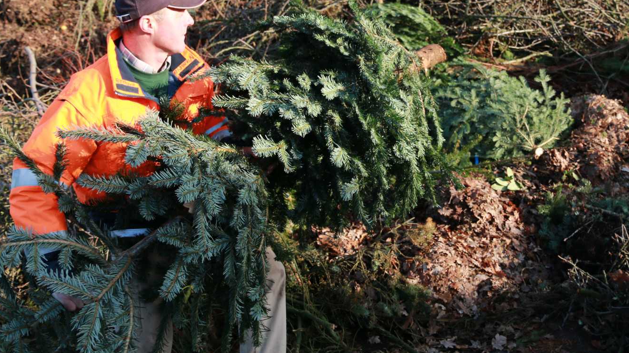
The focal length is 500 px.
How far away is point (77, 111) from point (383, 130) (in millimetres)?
1473

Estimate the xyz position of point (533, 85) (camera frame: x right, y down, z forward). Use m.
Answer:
(2.67, -1.12, 5.89)

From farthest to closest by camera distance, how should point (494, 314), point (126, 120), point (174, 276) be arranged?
point (494, 314) → point (126, 120) → point (174, 276)

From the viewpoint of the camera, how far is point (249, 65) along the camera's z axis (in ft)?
8.48

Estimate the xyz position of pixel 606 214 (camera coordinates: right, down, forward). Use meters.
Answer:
(2.32, 0.30, 3.79)

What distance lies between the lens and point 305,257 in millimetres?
3925

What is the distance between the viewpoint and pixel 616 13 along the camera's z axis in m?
6.14

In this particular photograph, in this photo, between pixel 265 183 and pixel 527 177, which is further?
pixel 527 177

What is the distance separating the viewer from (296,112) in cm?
243

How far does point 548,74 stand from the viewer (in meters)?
6.04

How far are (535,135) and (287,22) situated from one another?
3.06 metres

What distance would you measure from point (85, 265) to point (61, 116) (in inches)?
28.3

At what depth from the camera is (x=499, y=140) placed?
180 inches

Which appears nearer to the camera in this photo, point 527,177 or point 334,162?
point 334,162

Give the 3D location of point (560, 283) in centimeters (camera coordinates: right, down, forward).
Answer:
(190, 83, 374)

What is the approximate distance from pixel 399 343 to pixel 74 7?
7.43 meters

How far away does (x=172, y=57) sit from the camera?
2.96 m

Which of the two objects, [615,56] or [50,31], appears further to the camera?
[50,31]

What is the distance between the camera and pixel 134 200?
249 centimetres

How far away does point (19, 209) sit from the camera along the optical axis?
2.35m

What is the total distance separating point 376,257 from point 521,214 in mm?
1419

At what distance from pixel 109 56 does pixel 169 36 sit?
0.32 metres

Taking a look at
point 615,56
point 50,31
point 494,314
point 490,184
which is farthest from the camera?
point 50,31
